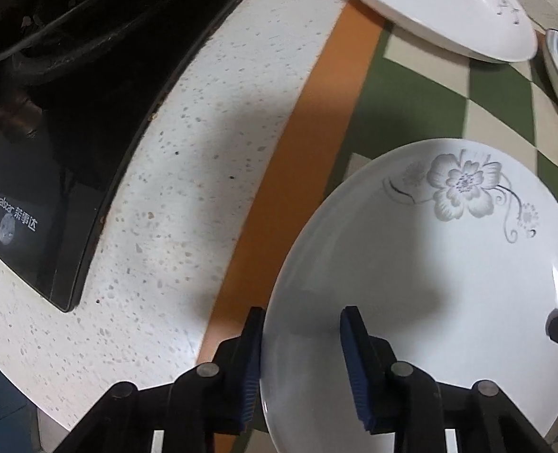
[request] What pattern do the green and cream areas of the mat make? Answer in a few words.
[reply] A checkered pattern.
[request] Need to know if the spot at pixel (508, 93) is further from the camera than the spot seen at (464, 185). True or false?
[reply] True.
[request] How far away does the spot at pixel (173, 84) sit from the point where this was shot (inches)? Just the number.
[reply] 6
[request] depth of the speckled counter seen at (186, 181)
Use inches. Just the number.
[reply] 5
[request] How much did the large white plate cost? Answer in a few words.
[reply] Can't tell from the photo.
[request] Give an estimate of the distance between the spot seen at (464, 185) and the speckled counter seen at (186, 181). Use inches. Just the number.
[reply] 6
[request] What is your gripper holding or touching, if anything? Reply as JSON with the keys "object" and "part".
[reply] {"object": "white plate", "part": "rim"}
